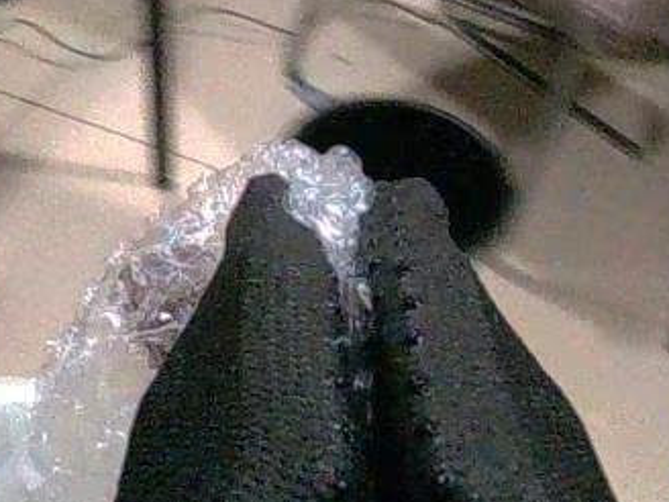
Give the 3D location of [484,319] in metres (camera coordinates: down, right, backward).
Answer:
(0.006, 0.013, -0.074)

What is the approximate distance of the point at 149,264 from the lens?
10.7 centimetres

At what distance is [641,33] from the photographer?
90.0cm

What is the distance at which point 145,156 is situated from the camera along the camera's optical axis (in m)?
1.185

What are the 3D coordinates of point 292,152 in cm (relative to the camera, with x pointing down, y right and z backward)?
(-1.3, -0.6, -10.7)

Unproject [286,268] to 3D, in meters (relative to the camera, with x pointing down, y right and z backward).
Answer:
(0.001, -0.004, -0.074)

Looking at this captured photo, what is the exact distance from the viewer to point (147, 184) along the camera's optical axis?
1.151 metres

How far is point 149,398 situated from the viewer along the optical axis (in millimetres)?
68

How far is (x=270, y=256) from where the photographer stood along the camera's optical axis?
7.6 cm

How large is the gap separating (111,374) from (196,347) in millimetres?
47

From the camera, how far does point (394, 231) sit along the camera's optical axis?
8.5cm

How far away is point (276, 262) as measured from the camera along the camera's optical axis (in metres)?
0.075

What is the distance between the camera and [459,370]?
0.067 meters

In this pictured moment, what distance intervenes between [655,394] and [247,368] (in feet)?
3.566

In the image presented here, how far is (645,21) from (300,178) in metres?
0.897
